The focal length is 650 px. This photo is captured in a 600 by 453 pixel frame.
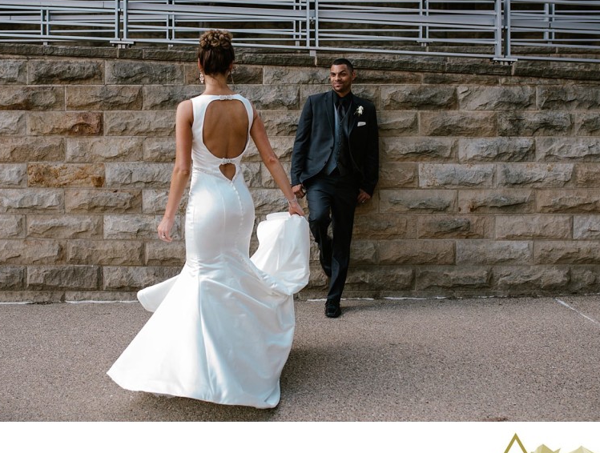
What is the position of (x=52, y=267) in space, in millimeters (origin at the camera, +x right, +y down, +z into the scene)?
(-2624, 440, 6732)

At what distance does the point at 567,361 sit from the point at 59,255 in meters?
4.90

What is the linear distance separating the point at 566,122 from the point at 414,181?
1782mm

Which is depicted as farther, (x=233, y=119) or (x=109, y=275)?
(x=109, y=275)

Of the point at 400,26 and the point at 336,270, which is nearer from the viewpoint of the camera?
the point at 336,270

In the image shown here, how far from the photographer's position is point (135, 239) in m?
6.79

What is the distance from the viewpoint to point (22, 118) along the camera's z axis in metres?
6.63

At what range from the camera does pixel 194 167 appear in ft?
13.9

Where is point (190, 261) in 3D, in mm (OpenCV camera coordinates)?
(-712, 226, 4170)

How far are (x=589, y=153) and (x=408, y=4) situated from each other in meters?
7.49

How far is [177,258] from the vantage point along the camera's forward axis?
6.81m

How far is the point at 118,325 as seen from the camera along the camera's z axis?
19.4 feet

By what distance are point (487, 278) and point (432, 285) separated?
604 millimetres

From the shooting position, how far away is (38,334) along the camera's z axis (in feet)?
18.3

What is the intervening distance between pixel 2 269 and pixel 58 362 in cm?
237

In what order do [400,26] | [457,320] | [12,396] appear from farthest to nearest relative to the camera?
[400,26], [457,320], [12,396]

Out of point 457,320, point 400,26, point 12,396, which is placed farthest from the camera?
point 400,26

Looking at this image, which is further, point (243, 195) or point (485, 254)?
point (485, 254)

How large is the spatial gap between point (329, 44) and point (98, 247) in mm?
8776

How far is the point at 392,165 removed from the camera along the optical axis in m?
6.99

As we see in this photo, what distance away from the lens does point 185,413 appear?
3.94m

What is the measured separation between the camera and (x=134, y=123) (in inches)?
265

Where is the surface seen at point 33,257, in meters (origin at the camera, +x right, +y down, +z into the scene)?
(-2.83, 0.33, 6.71)
